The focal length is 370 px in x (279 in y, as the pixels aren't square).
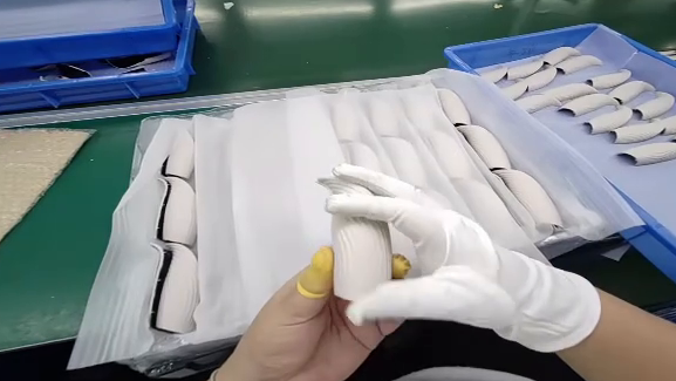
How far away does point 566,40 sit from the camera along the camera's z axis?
0.651 meters

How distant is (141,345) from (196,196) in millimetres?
177

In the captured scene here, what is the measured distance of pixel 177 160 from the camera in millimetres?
483

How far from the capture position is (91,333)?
35.8 cm

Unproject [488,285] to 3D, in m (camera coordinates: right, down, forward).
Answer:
(0.086, 0.067, 0.217)

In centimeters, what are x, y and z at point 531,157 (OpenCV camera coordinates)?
(24.4, -5.6, 43.5)

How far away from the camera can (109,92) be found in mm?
626

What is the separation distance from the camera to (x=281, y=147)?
471 mm

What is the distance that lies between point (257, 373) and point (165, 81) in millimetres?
587

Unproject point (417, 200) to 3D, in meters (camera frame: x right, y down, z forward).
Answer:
(0.053, 0.007, 0.241)

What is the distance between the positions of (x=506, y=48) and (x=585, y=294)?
644 mm

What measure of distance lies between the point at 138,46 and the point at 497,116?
0.633 metres

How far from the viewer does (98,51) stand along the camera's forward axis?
0.638 meters

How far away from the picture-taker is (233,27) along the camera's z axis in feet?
9.679

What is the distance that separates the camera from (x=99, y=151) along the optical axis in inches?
22.96

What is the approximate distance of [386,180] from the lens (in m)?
0.246
